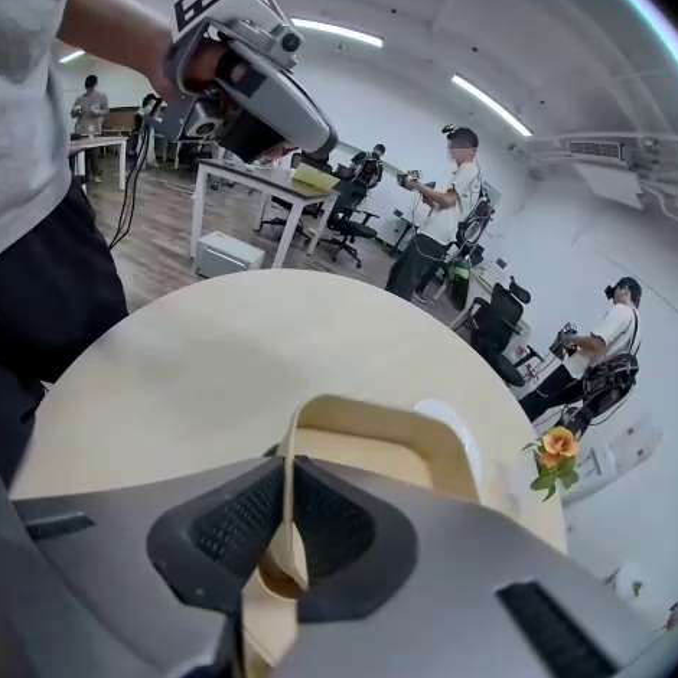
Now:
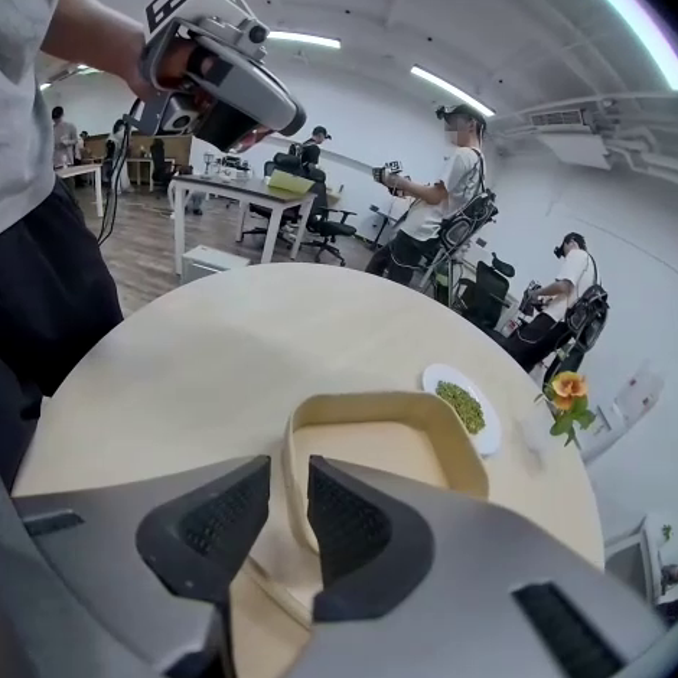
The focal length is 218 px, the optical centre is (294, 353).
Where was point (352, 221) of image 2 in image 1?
[374, 223]
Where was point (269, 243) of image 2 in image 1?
[286, 237]
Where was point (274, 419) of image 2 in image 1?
[260, 442]
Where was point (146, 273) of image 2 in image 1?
[160, 252]
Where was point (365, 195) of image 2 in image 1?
[390, 198]
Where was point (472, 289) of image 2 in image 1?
[485, 309]
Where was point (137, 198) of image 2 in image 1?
[161, 174]
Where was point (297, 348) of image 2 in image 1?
[294, 368]
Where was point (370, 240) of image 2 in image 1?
[390, 244]
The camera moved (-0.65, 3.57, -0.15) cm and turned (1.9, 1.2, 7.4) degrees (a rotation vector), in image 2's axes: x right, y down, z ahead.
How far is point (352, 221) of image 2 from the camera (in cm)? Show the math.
Match in image 1: (374, 223)
Lens distortion: too large to triangulate
Depth ≈ 388.4 cm
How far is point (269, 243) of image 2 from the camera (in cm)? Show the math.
Match in image 1: (286, 237)
Lens distortion: too large to triangulate
Depth ≈ 133.7 cm
